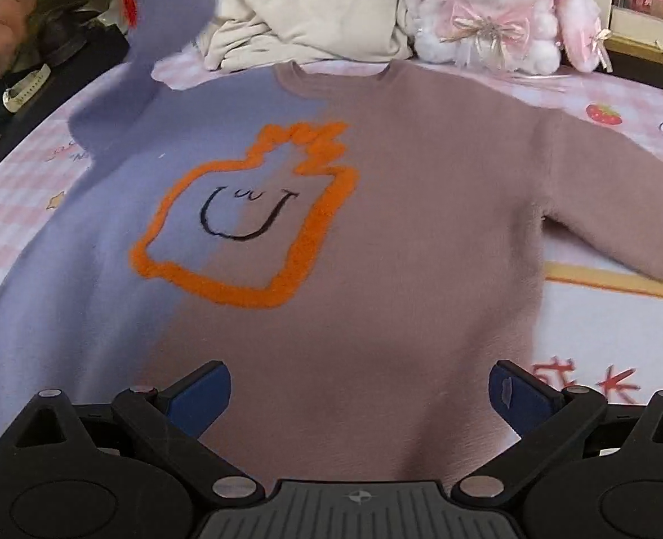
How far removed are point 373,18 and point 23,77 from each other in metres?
0.601

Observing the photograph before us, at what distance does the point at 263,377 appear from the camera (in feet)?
0.643

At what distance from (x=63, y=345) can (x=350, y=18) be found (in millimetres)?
424

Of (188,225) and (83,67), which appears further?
(83,67)

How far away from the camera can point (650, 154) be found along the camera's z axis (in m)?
0.256

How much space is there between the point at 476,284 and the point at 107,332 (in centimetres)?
21.3

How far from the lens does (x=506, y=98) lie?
319 millimetres

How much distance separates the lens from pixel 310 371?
195 mm

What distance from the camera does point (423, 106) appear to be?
326 millimetres

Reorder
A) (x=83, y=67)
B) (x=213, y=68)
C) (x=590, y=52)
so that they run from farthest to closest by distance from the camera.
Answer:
(x=83, y=67) > (x=213, y=68) > (x=590, y=52)

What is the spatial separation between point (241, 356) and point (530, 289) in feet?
0.494

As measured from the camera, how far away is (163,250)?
0.863 feet

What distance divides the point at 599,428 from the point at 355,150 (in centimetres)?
26.2

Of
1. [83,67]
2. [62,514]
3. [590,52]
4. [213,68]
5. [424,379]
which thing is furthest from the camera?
[83,67]

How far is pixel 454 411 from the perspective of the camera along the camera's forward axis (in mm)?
168

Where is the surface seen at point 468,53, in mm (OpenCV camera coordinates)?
(137, -220, 370)

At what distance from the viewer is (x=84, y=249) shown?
28.2 cm

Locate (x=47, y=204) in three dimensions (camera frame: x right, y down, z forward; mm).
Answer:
(-292, -65, 356)

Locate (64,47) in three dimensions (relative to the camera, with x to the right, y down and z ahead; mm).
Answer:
(-465, -377, 540)

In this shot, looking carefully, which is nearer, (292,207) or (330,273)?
(330,273)

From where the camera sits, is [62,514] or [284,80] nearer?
[62,514]

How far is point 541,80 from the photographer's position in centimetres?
35.9

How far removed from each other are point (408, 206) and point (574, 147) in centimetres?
14.6
